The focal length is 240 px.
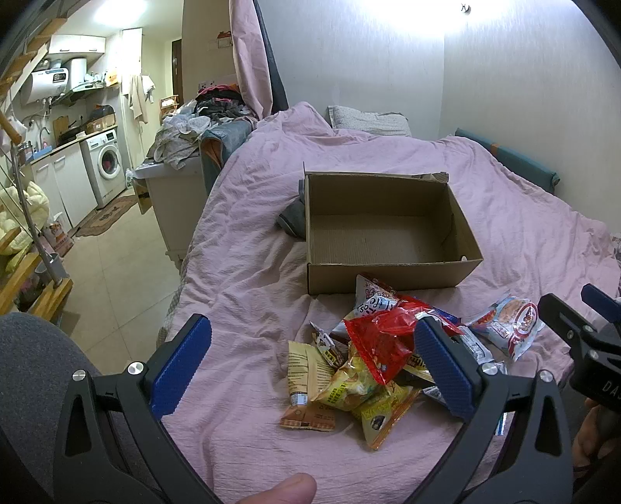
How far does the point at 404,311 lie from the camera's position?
0.739ft

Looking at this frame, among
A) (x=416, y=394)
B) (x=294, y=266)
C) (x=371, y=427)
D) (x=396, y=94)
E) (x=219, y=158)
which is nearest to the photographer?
(x=371, y=427)

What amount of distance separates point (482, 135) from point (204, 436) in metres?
1.872

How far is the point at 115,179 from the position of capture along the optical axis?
1952 mm

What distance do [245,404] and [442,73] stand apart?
2.303 meters

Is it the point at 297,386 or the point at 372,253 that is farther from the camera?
the point at 372,253

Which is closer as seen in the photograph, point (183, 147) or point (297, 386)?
point (297, 386)

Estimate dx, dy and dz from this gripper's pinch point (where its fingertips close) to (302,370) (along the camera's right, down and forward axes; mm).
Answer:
(-9, 91, 95)

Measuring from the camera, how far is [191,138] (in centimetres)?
75.3

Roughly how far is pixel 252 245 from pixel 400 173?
2.004 feet

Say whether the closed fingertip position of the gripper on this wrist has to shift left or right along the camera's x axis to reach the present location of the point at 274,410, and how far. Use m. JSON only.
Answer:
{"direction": "left", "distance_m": 0.038}

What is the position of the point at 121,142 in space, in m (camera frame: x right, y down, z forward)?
(-2.256, -1.262, 1.956)

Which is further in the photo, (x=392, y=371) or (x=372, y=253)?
(x=372, y=253)

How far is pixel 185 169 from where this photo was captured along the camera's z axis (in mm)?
750

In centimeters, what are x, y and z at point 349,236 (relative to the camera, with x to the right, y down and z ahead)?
(7.2, -2.4, 45.2)

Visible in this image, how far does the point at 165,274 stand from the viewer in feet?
3.605

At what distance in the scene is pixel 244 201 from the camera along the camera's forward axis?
1.839 ft

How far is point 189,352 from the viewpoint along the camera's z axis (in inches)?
3.26

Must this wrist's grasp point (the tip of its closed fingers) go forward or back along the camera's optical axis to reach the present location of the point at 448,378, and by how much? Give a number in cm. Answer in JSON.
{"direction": "back", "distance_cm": 6.2}

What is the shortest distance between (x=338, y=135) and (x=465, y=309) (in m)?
1.043

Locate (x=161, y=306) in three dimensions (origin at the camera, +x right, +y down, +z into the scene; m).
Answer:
(-0.698, 0.268, 0.933)

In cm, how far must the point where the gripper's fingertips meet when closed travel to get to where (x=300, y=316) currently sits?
20.3

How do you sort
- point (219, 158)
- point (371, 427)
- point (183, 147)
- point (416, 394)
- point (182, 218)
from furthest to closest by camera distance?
point (182, 218)
point (183, 147)
point (219, 158)
point (416, 394)
point (371, 427)

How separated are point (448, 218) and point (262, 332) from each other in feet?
1.271

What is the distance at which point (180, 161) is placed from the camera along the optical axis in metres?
0.736

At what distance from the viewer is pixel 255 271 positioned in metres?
0.403

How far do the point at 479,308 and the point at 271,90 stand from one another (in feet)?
4.277
